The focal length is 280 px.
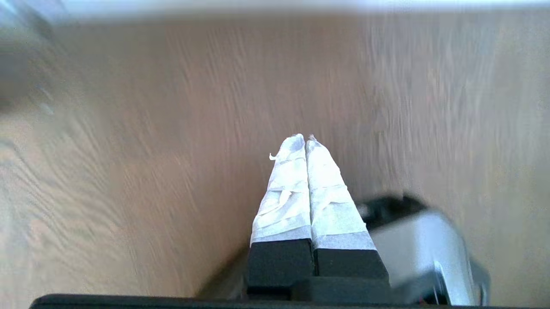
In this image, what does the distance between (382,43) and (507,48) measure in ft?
1.335

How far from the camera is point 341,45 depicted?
0.572m

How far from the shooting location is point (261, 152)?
0.542m

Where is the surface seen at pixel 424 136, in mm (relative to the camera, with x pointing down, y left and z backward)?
(-56, -379, -712)

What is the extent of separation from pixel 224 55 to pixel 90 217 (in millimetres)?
347

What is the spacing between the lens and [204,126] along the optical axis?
0.492 metres

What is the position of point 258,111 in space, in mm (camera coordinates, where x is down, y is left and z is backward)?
(-88, 36, -527)

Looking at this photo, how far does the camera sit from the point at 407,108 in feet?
2.234

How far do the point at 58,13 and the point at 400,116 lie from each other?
67.8 cm

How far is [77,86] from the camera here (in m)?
0.407

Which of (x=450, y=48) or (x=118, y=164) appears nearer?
(x=118, y=164)

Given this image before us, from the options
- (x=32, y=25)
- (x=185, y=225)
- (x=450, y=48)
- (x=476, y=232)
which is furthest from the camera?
(x=476, y=232)

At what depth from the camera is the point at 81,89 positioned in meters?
0.410

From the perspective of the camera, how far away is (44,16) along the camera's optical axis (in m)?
0.375

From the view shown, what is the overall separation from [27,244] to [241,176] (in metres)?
0.344

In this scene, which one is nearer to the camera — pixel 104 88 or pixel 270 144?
pixel 104 88

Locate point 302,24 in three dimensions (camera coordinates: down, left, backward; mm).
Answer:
(-255, -48, -530)

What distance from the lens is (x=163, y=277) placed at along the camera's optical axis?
19.85 inches

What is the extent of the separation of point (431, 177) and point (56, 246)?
82.7cm

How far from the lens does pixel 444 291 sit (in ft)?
1.414

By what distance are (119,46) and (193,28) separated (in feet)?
0.385

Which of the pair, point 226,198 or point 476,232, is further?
point 476,232

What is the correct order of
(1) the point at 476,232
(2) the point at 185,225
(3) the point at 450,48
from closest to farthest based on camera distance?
1. (2) the point at 185,225
2. (3) the point at 450,48
3. (1) the point at 476,232
